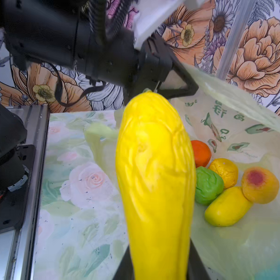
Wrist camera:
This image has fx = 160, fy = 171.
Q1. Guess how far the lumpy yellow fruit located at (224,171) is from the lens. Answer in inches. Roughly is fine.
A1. 13 inches

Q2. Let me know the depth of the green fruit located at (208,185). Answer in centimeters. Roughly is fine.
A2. 31 centimeters

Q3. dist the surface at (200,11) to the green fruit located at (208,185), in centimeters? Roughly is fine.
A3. 58 centimeters

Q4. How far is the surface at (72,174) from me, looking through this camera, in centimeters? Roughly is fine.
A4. 37 centimeters

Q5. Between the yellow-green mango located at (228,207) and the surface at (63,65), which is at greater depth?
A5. the yellow-green mango located at (228,207)

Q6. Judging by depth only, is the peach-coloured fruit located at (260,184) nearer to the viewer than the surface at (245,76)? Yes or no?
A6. yes

